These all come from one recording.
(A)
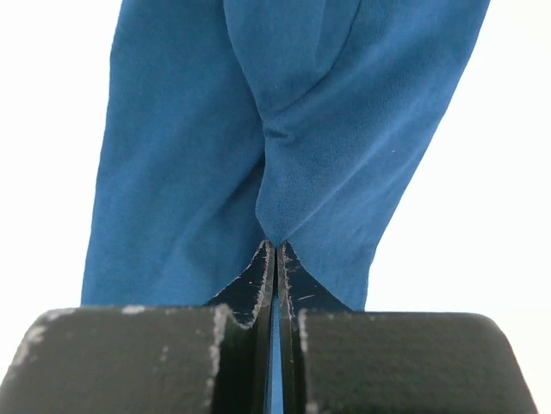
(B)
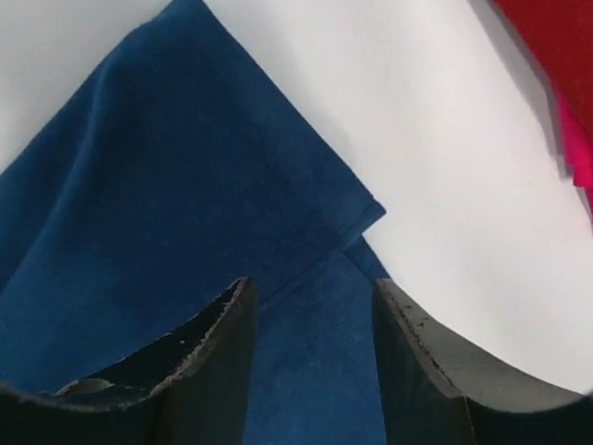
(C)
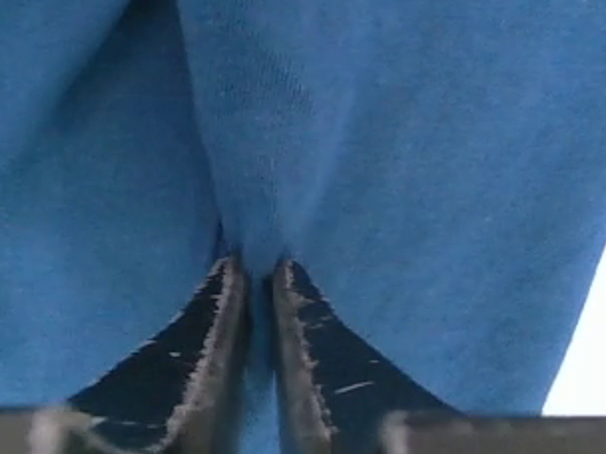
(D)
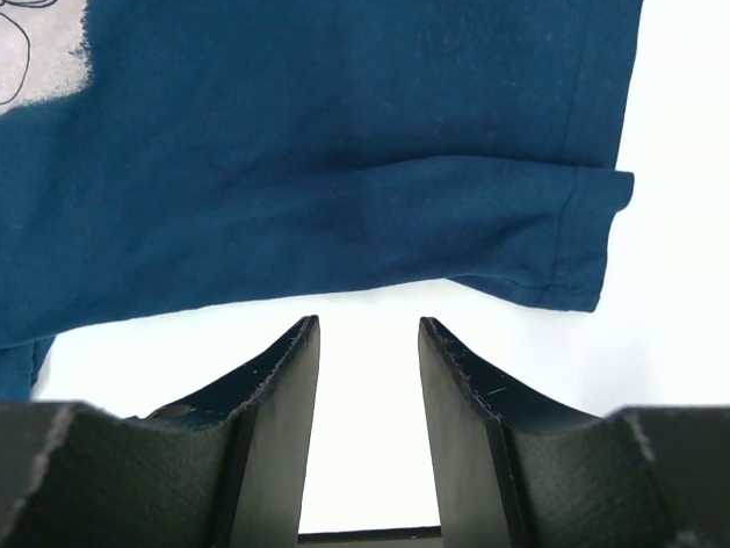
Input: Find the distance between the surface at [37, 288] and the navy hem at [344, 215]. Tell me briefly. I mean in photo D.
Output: Straight line: 18.3 cm.
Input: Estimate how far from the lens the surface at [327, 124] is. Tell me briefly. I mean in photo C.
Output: Roughly 13.7 cm.
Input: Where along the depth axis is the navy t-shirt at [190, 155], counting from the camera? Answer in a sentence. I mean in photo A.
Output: That's 17.6 cm.
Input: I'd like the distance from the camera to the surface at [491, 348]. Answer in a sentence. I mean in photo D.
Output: That's 27.3 cm.
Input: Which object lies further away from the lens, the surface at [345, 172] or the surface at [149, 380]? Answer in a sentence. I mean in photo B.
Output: The more distant is the surface at [345, 172].
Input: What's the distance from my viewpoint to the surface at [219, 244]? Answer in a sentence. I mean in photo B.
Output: The camera is 17.9 cm from the surface at [219, 244].
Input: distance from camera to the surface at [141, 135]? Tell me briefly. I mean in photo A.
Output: Maybe 17.4 cm.
